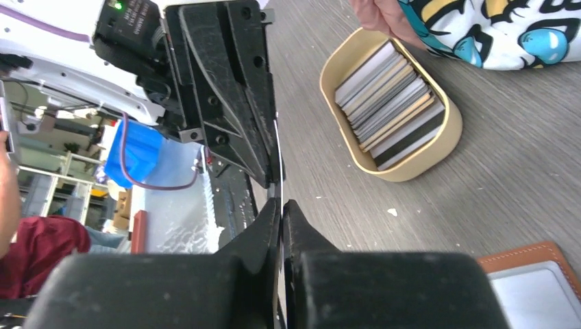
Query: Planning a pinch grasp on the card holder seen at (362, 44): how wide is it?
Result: 4.0 in
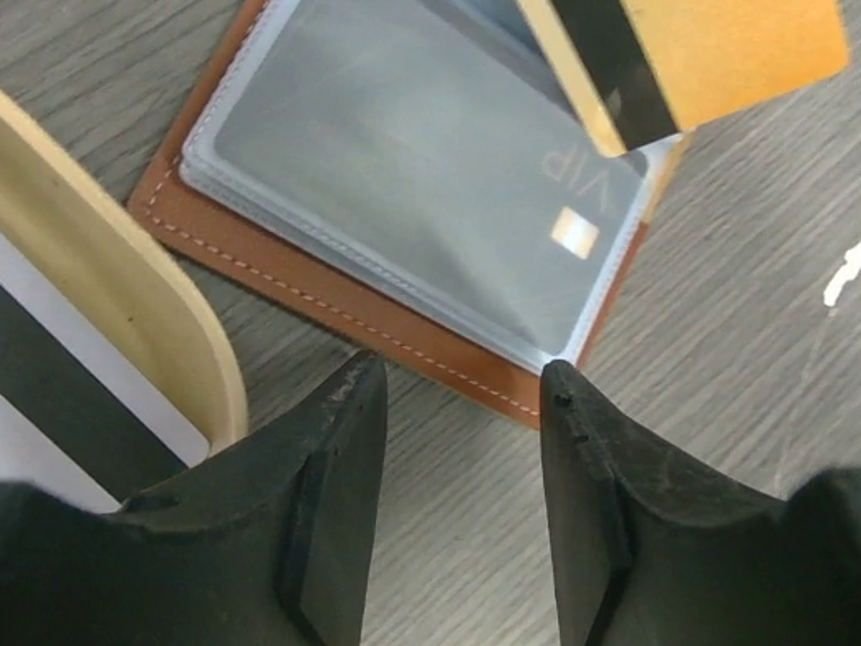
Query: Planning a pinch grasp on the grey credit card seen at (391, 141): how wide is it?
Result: 2.3 in
